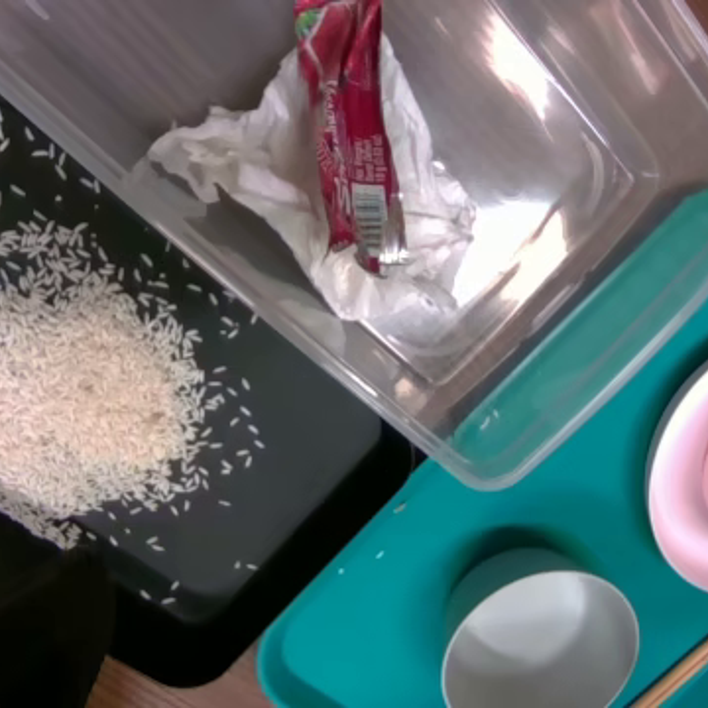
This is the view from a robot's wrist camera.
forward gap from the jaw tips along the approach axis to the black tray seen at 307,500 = 217 millimetres
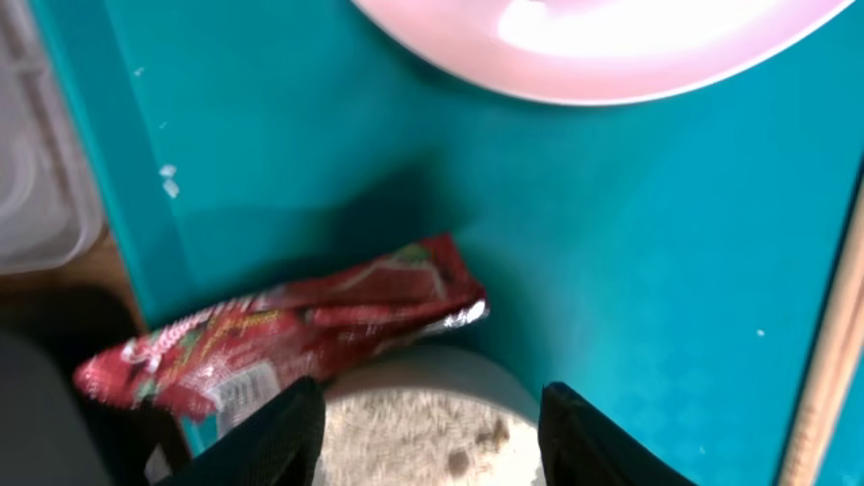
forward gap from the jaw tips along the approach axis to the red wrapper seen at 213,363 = 43 millimetres
